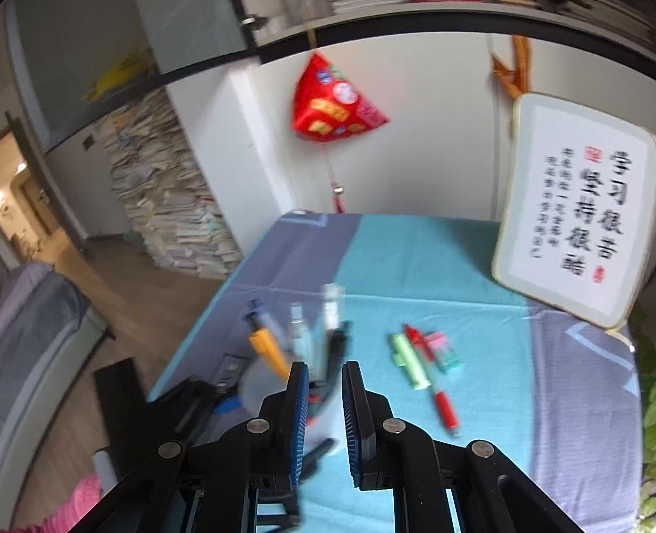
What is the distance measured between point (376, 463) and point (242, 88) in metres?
0.728

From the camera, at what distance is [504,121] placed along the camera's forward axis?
44.3 centimetres

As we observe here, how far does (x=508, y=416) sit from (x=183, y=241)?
1396 millimetres

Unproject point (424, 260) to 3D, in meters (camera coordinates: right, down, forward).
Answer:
(0.130, -0.010, 0.379)

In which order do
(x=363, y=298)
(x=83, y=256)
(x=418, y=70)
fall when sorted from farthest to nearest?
(x=83, y=256), (x=418, y=70), (x=363, y=298)

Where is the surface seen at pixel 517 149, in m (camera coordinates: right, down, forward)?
(0.212, -0.138, 0.260)

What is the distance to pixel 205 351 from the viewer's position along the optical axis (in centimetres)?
34.4

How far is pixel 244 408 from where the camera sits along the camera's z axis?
10.72 inches

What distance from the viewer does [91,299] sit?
1596 millimetres

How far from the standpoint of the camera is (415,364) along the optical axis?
0.852ft

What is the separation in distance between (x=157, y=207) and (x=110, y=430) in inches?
53.82

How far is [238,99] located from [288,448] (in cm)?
70.0

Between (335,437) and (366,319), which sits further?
(366,319)

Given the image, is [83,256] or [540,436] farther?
[83,256]

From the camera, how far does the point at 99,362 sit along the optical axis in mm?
1096

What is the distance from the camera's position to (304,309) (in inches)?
14.32

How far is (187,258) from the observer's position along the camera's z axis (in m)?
1.357

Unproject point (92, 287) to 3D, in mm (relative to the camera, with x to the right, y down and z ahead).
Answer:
(-1828, 115, 1721)

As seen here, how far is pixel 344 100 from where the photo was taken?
47.6cm

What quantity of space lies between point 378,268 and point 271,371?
0.227m

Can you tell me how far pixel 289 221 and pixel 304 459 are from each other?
436mm

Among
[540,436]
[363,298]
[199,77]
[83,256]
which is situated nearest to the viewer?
[540,436]

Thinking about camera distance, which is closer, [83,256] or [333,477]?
[333,477]
